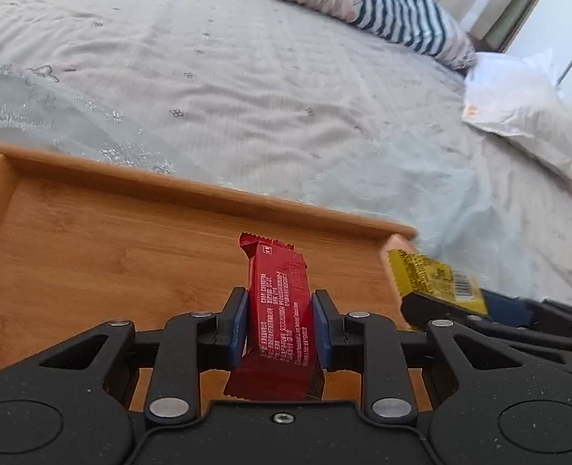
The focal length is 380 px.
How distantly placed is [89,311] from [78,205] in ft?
0.255

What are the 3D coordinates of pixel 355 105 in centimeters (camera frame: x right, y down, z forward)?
(10.8, -19.5, 55.8)

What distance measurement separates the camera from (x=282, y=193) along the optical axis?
34.0 centimetres

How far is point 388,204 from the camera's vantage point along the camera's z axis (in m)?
0.394

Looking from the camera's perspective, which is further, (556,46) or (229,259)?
(556,46)

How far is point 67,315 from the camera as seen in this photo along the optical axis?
0.181 meters

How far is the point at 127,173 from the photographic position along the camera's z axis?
0.793 ft

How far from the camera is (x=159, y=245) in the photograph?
9.30 inches

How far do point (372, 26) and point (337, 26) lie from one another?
0.185m

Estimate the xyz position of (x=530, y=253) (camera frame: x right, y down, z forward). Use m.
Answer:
(0.371, 0.038, 0.491)

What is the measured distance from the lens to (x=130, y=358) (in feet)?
0.290

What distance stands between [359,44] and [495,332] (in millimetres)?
891

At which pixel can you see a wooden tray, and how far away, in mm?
(92, 210), 229 mm

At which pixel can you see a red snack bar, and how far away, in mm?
[279,297], 147 mm

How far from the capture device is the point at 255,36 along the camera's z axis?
59.6 centimetres

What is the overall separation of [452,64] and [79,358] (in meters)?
1.441

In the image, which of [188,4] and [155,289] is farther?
[188,4]

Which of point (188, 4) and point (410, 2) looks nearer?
point (188, 4)

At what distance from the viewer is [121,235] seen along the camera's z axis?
228 mm
